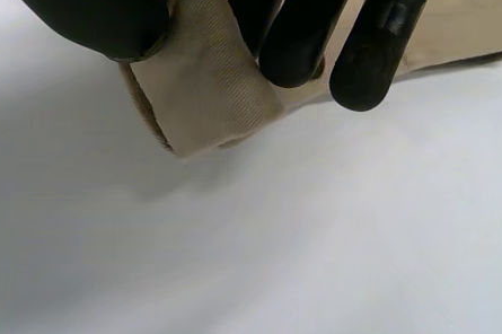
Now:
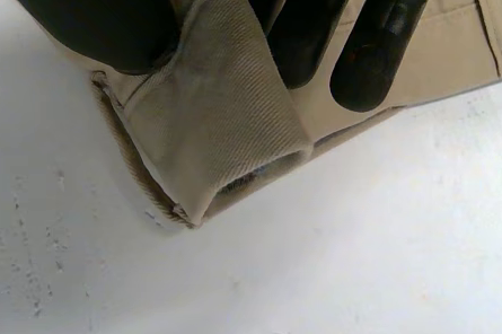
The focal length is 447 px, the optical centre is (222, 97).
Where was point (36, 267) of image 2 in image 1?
out of view
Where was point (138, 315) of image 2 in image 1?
out of view
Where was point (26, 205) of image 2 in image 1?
out of view
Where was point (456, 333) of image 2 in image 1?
out of view
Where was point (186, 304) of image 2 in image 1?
out of view
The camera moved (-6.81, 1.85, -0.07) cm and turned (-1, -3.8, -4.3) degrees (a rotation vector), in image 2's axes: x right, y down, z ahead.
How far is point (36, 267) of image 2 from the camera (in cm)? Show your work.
In image 1: out of view, so can't triangulate
Depth by eye ≈ 12.7 cm
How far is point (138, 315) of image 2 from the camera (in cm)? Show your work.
In image 1: out of view, so can't triangulate
Depth by eye ≈ 13.5 cm
